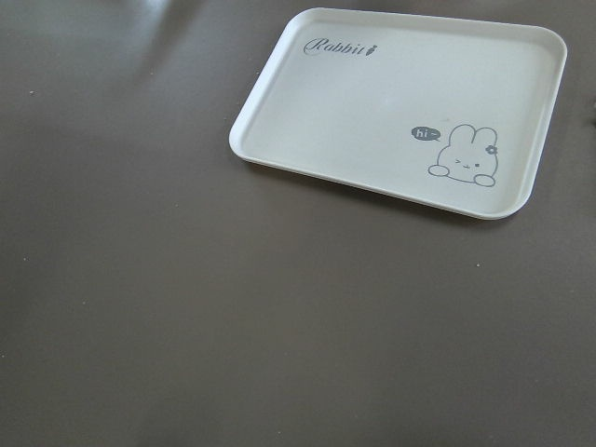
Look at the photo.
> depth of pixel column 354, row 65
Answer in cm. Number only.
49.1
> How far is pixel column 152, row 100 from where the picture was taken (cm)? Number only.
55.6
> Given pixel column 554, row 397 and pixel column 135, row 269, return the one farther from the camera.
pixel column 135, row 269
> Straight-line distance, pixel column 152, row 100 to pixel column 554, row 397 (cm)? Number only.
53.1
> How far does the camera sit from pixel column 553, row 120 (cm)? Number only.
40.2
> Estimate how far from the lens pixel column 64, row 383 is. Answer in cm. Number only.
41.9
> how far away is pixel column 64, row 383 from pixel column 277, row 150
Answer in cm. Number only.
31.6
